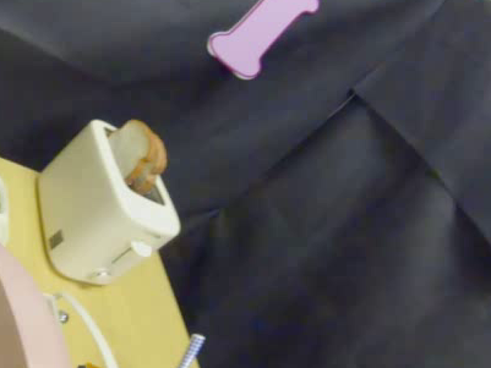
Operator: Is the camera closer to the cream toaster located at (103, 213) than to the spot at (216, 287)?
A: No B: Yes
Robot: B
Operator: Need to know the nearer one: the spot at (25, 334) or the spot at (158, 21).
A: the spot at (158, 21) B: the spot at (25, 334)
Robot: B
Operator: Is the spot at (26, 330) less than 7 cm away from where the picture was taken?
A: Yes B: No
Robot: B
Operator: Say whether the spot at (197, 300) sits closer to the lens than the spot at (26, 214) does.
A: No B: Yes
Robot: A
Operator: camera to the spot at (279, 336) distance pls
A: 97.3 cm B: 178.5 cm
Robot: A
